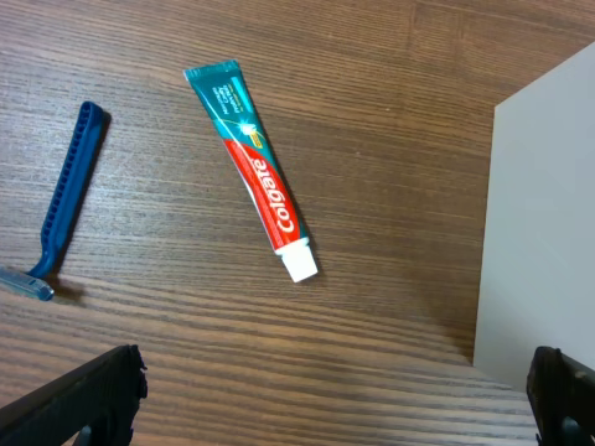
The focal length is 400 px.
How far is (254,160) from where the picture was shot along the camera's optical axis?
241 millimetres

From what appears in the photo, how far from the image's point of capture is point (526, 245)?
224 mm

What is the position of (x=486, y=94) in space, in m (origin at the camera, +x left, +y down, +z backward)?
(-0.136, -0.093, -0.277)

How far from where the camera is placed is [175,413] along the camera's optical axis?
24.5 cm

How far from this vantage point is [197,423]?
0.805ft

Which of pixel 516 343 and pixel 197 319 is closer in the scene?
pixel 516 343

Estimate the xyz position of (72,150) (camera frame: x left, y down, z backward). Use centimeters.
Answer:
(13.0, -4.2, -24.6)

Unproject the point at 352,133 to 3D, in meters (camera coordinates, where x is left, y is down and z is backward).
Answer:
(-0.037, -0.060, -0.267)

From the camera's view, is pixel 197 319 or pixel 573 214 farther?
pixel 197 319

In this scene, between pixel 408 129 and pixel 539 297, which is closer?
pixel 539 297

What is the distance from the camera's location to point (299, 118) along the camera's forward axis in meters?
0.265

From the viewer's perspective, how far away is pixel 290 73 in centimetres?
26.7

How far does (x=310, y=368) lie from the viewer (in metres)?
0.252

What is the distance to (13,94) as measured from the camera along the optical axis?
25.3 centimetres

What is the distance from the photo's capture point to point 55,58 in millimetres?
257

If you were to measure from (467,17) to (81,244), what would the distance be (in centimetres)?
30.0

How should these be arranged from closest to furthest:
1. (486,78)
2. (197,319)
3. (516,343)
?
(516,343), (197,319), (486,78)

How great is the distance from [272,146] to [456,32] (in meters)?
0.159

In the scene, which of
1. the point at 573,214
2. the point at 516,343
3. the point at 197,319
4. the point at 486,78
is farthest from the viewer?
the point at 486,78

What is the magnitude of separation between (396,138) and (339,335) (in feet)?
0.447

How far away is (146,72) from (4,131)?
0.287 ft

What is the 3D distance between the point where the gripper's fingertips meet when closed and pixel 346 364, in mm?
170

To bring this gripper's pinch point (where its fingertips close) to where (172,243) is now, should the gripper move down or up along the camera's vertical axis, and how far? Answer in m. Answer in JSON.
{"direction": "up", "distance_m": 0.022}

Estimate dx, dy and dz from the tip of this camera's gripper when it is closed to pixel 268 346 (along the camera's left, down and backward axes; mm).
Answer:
(26, 42, -157)

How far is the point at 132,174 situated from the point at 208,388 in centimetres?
13.7

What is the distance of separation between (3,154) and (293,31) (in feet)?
0.624

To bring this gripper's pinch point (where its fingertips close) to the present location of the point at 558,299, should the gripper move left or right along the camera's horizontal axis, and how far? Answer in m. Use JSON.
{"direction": "right", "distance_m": 0.125}
